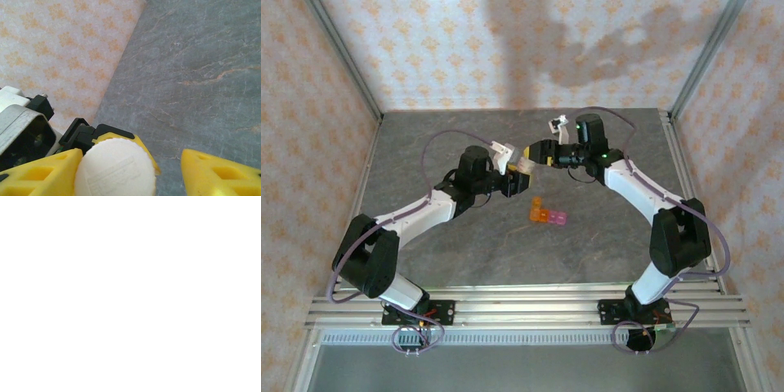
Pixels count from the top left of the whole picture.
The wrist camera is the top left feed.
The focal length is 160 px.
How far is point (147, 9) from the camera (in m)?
0.630
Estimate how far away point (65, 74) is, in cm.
65.0
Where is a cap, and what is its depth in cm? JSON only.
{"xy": [115, 167], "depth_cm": 8.3}
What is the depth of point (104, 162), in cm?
8.5
